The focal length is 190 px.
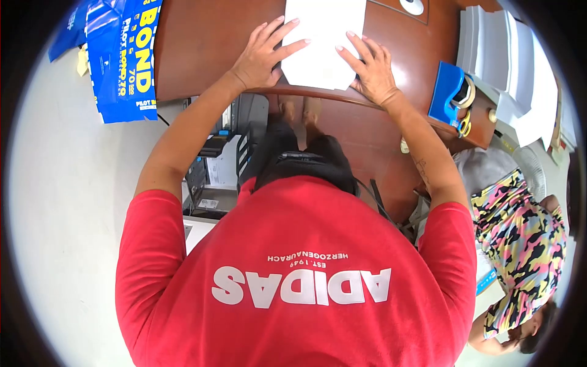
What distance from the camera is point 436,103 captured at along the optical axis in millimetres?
325

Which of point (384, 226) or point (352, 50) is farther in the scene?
point (352, 50)

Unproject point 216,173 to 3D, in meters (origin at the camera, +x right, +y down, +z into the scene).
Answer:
(-0.412, -0.102, 0.902)

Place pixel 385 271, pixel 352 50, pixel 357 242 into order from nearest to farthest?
1. pixel 385 271
2. pixel 357 242
3. pixel 352 50

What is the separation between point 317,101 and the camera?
1.054m

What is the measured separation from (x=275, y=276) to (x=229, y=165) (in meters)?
0.801

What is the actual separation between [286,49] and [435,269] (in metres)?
0.400

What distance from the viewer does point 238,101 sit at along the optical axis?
724 millimetres

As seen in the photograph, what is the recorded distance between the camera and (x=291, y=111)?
1003mm

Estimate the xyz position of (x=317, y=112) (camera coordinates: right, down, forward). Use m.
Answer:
(0.130, -0.507, 1.101)

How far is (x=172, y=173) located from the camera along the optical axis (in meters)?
0.227

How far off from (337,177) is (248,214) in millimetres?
198

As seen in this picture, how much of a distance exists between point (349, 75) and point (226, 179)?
785 millimetres

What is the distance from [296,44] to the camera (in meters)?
0.250

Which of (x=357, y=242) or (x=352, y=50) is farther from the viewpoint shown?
(x=352, y=50)

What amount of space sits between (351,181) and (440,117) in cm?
28.6

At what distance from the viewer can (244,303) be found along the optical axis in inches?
5.97

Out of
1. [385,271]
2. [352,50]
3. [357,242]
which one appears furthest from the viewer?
[352,50]

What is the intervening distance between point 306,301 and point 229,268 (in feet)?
0.268

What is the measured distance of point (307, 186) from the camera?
0.312 meters

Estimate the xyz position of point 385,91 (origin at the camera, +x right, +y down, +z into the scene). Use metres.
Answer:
(0.181, -0.208, 0.309)

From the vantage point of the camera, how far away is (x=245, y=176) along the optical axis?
51.6 centimetres
